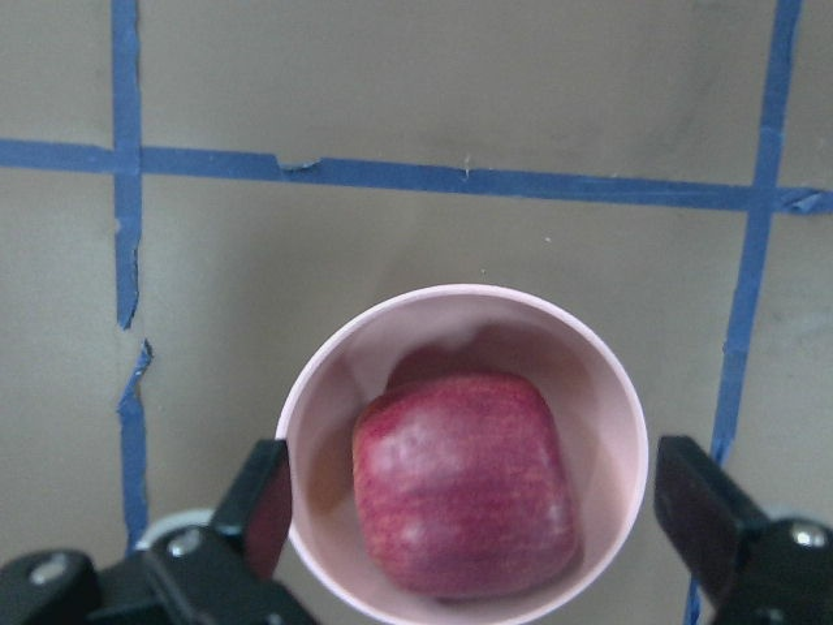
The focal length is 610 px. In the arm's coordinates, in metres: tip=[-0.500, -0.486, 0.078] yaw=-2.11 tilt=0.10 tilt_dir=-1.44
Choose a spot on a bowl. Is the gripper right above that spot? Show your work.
Bowl: at (435, 331)
Where the gripper would land: (457, 417)
Error right in the picture ≈ -0.004 m
Error up in the picture ≈ 0.021 m
Picture right, in the arm's axes = (cos(yaw), sin(yaw)) = (cos(-2.11), sin(-2.11)) = (-0.513, -0.858)
Picture up, in the arm's axes = (-sin(yaw), cos(yaw)) = (0.858, -0.513)
Move = error right × picture right + error up × picture up = -0.004 × (-0.513, -0.858) + 0.021 × (0.858, -0.513) = (0.020, -0.007) m
Goal = tip + move = (-0.500, -0.486) + (0.020, -0.007) = (-0.480, -0.493) m
Distance to move = √(0.020² + (-0.007)²) = 0.021 m
Lined up (within 0.02 m)? 0.021 ≥ 0.02, so no
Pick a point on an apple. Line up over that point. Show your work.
Apple: at (464, 498)
Where the gripper would land: (457, 417)
Error right in the picture ≈ 0.001 m
Error up in the picture ≈ -0.023 m
Picture right, in the arm's axes = (cos(yaw), sin(yaw)) = (cos(-2.11), sin(-2.11)) = (-0.513, -0.858)
Picture up, in the arm's axes = (-sin(yaw), cos(yaw)) = (0.858, -0.513)
Move = error right × picture right + error up × picture up = 0.001 × (-0.513, -0.858) + (-0.023) × (0.858, -0.513) = (-0.020, 0.011) m
Goal = tip + move = (-0.500, -0.486) + (-0.020, 0.011) = (-0.520, -0.475) m
Distance to move = √((-0.020)² + 0.011²) = 0.023 m
Already lined up (within 0.02 m)? 0.023 ≥ 0.02, so no
